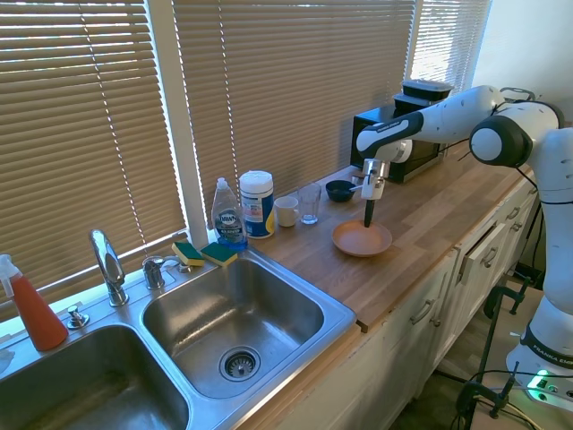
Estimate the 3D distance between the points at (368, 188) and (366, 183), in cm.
1.8
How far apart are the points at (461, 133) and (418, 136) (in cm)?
10.6
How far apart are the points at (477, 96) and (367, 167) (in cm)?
44.0
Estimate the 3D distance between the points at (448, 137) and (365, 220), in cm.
42.4
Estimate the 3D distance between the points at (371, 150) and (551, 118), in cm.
43.6
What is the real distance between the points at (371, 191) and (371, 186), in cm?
1.4
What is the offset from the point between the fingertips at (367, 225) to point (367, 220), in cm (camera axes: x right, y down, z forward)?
-0.2, -1.6, -1.1
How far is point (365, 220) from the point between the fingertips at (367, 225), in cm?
2.0
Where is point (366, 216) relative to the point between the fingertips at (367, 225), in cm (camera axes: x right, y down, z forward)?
-0.6, -3.1, -1.4
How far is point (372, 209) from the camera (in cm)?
122.6
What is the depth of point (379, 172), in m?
1.186
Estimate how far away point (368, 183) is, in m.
1.146
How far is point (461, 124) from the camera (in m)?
0.848
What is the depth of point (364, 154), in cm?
108.5
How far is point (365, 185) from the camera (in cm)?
114.9
